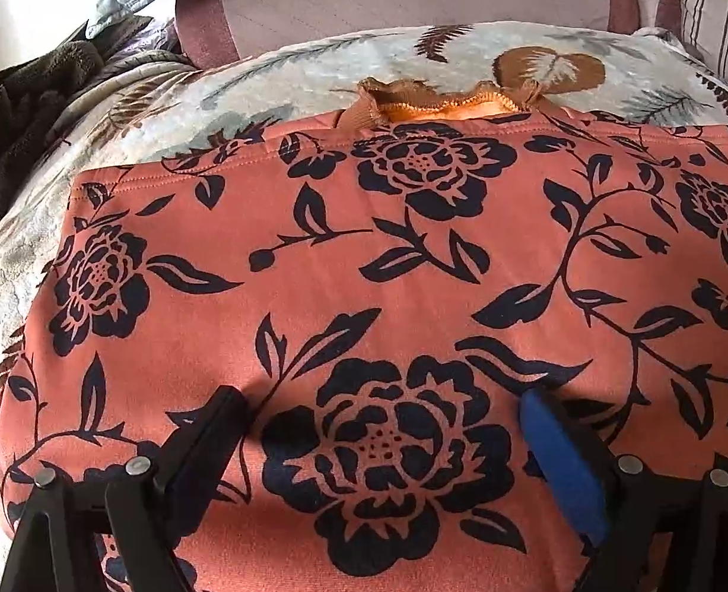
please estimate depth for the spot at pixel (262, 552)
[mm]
82 mm.
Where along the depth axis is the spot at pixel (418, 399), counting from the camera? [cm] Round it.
10 cm.
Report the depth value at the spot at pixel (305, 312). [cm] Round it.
13 cm.
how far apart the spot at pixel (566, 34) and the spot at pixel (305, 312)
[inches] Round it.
20 in.
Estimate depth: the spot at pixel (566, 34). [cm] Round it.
35 cm.
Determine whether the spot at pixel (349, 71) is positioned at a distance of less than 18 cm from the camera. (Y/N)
N.
